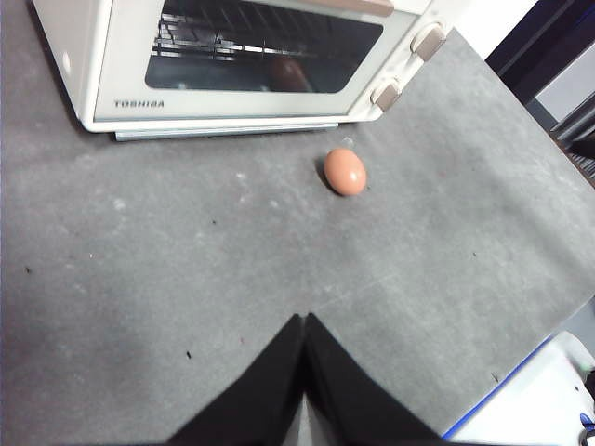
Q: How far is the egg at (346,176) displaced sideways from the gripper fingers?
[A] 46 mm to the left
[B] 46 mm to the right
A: B
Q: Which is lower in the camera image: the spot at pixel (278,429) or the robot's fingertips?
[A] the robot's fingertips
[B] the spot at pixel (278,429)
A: B
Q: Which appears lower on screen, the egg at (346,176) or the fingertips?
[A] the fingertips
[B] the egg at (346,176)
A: A
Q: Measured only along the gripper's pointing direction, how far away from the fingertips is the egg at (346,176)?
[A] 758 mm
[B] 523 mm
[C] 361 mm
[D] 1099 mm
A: C
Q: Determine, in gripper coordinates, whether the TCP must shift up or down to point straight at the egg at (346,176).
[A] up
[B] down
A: B
